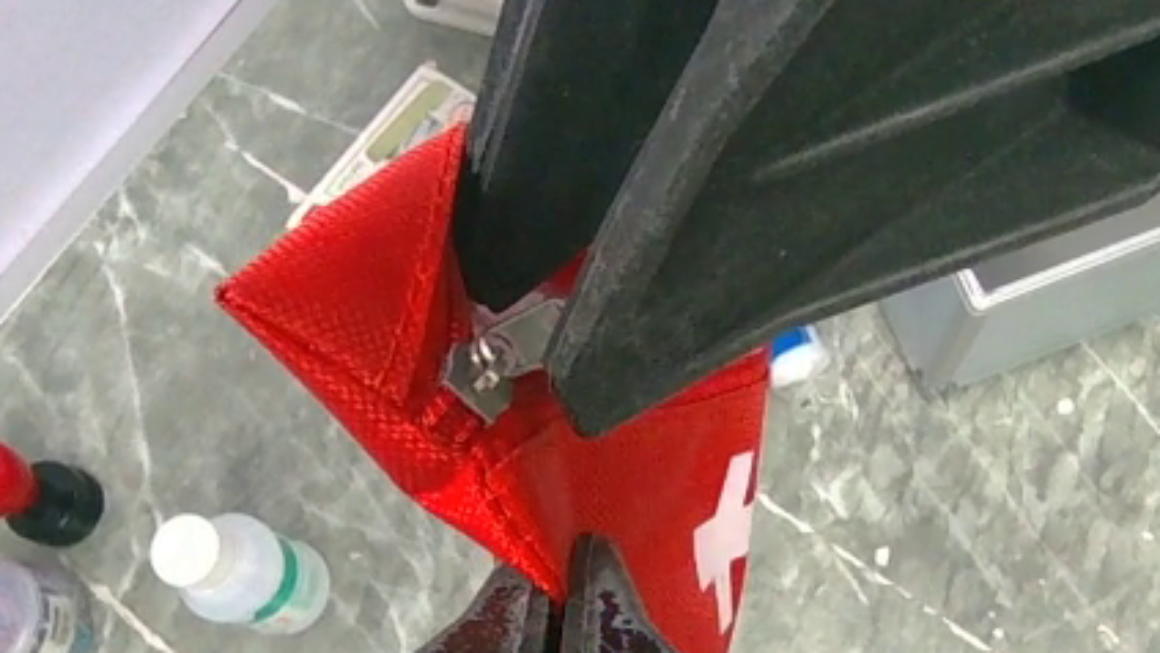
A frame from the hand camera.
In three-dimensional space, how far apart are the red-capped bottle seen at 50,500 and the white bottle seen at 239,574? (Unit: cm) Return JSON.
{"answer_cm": 14.1}

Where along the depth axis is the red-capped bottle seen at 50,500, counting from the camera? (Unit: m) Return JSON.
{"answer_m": 0.514}

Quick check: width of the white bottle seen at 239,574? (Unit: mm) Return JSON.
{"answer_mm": 44}

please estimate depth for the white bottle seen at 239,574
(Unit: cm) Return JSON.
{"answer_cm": 44.1}

